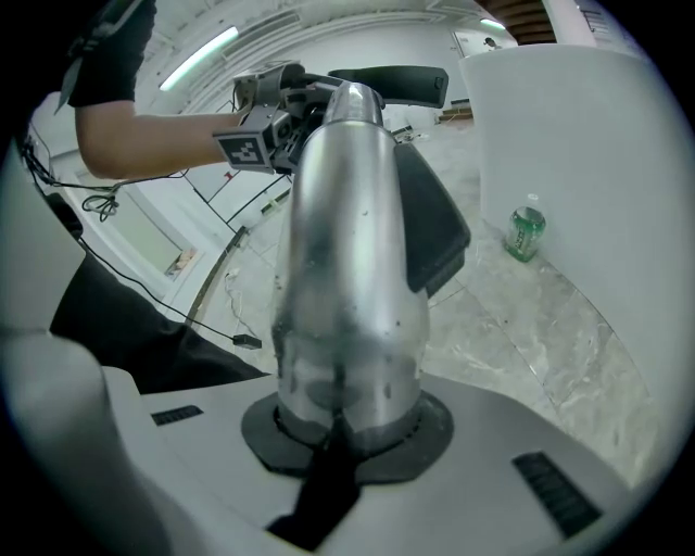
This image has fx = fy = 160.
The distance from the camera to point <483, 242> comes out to 491 mm.
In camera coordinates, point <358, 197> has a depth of 64 mm.
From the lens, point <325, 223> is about 63 mm away.
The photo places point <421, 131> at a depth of 2211 mm.
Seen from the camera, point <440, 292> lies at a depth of 469 mm.
